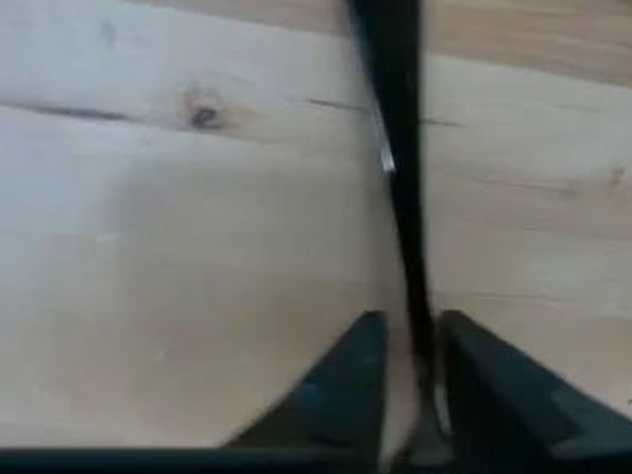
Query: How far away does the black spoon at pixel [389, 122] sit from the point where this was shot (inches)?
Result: 3.1 inches
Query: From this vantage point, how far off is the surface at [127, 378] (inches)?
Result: 3.8 inches
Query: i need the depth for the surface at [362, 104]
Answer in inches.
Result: 3.1 inches
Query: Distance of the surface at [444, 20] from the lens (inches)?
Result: 2.9 inches
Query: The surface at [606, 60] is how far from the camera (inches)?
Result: 3.0 inches
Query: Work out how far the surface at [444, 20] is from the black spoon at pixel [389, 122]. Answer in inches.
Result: 0.6 inches
